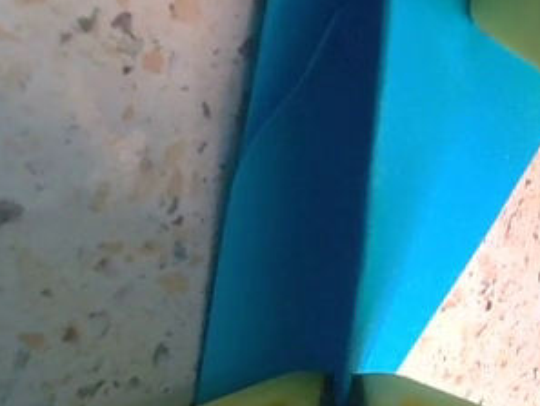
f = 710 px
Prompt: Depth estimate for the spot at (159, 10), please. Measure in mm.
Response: Approx. 73 millimetres.

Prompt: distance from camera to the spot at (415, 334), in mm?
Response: Approx. 119 millimetres.

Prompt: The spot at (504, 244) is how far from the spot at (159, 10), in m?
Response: Approx. 0.092 metres.

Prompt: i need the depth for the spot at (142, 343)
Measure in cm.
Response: Approx. 8.2 centimetres.

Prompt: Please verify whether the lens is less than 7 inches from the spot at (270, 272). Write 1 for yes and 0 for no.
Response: 1

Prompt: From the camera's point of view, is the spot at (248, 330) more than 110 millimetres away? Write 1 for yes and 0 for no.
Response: 0

